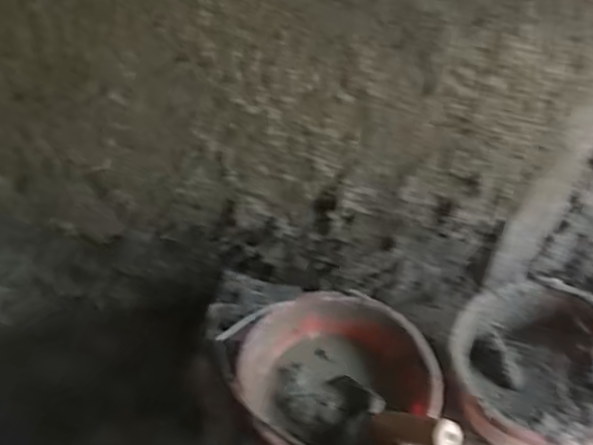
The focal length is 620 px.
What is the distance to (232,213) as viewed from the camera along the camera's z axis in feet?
3.223

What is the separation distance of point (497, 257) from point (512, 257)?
30 millimetres

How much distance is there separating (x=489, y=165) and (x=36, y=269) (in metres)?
0.836

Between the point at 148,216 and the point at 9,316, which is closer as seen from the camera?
the point at 148,216

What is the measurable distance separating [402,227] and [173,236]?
391 mm

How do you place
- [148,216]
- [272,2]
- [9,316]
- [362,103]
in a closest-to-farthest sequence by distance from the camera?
[272,2], [362,103], [148,216], [9,316]

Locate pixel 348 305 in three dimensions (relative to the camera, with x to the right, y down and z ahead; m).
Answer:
(0.074, 0.118, 0.875)

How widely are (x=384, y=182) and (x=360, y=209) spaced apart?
0.077m

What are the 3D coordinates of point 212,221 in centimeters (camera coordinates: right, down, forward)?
(-13.7, -0.2, 102.8)

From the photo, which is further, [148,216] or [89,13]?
[148,216]

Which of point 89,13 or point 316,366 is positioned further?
point 316,366

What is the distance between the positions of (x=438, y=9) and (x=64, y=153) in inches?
20.78

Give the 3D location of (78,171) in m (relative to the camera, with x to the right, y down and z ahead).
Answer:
(-0.314, -0.073, 0.910)

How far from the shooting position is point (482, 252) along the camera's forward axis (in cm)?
112.7

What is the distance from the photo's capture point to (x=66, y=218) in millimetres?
1022

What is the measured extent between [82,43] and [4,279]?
647 millimetres

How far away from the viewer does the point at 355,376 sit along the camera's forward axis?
88.1 centimetres

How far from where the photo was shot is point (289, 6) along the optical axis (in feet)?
2.241

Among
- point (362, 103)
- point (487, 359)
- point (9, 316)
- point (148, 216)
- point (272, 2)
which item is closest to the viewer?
point (272, 2)

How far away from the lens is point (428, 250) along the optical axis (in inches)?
44.83

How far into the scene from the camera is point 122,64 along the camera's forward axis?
29.68 inches

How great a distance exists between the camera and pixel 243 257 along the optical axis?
1.151 meters

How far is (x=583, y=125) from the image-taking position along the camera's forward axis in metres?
0.853
